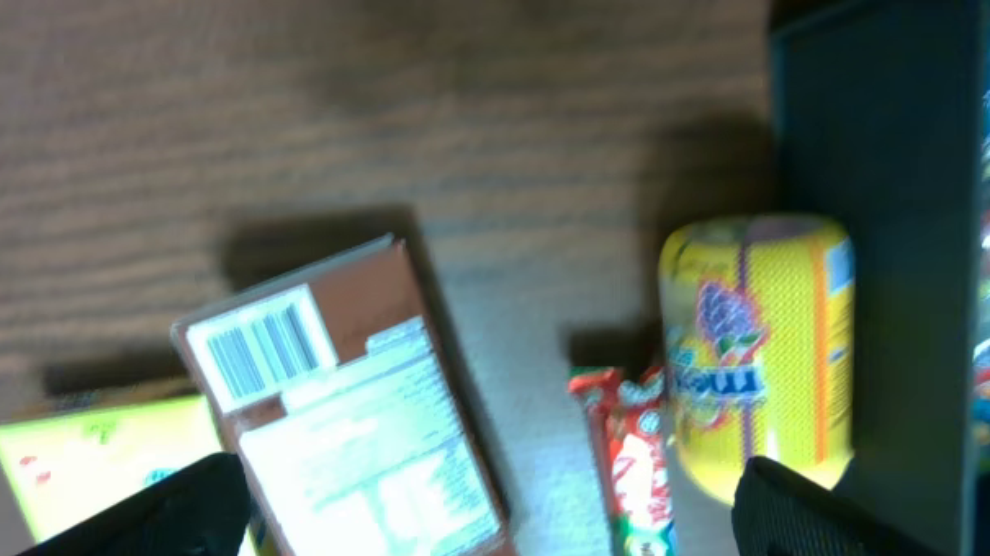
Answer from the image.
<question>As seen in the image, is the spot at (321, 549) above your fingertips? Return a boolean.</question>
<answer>False</answer>
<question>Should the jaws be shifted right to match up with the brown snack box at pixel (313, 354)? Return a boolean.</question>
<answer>False</answer>
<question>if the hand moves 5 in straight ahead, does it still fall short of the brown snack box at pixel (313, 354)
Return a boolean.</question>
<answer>False</answer>
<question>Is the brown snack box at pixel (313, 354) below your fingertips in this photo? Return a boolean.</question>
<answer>False</answer>
